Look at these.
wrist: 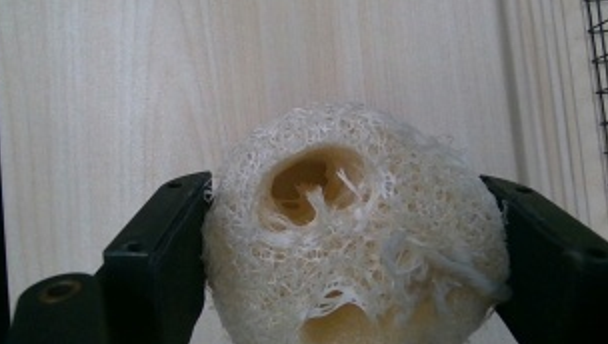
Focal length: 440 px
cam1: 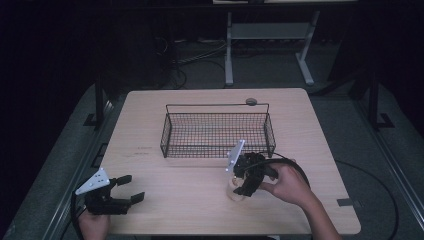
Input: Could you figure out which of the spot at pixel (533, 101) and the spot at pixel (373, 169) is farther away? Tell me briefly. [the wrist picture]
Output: The spot at pixel (533, 101) is further.
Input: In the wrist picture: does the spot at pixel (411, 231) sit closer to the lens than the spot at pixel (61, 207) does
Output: yep
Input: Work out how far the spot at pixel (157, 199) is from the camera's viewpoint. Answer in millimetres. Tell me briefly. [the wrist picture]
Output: Its depth is about 86 mm.
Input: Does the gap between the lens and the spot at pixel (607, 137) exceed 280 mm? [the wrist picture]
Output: nope
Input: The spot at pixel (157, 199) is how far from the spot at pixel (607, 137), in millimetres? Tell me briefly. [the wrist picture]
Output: Around 185 mm, point to point.
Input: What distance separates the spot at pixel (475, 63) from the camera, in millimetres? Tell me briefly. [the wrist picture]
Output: Somewhere near 182 mm.
